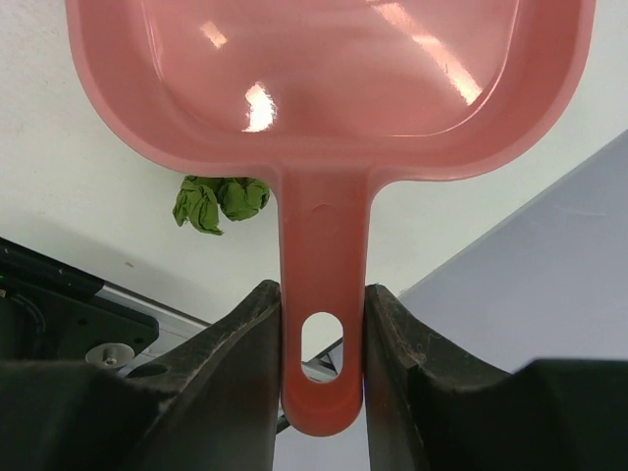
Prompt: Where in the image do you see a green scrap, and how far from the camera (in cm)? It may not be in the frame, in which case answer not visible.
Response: [218, 201], 22.2 cm

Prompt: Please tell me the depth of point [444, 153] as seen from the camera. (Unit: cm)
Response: 12.3 cm.

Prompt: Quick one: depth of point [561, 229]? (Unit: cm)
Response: 35.1 cm.

